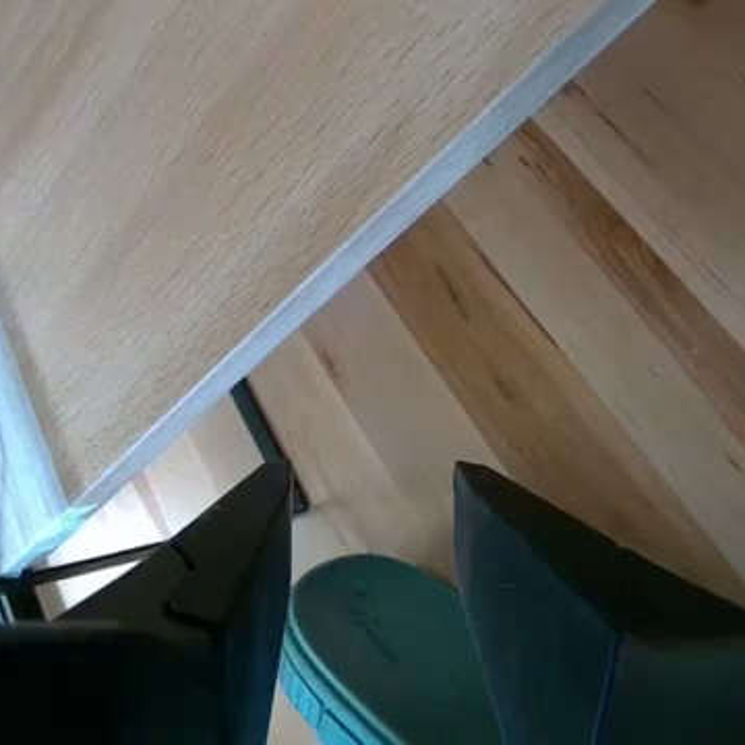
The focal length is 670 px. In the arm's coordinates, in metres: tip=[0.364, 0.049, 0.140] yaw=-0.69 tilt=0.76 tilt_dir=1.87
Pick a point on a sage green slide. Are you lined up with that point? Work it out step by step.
Sage green slide: at (383, 683)
Spot straight below the gripper: (632, 446)
Offset right in the picture ≈ -0.060 m
Offset up in the picture ≈ -0.075 m
Picture right, in the arm's axes = (cos(yaw), sin(yaw)) = (cos(-0.69), sin(-0.69)) = (0.771, -0.637)
Picture up, in the arm's axes = (-sin(yaw), cos(yaw)) = (0.637, 0.771)
Move = offset right × picture right + offset up × picture up = -0.060 × (0.771, -0.637) + (-0.075) × (0.637, 0.771) = (-0.094, -0.020) m
Goal = tip + move = (0.364, 0.049) + (-0.094, -0.020) = (0.270, 0.029) m
Length of the move = √((-0.094)² + (-0.020)²) = 0.096 m
Lined up (within 0.02 m)? 0.096 ≥ 0.02, so no
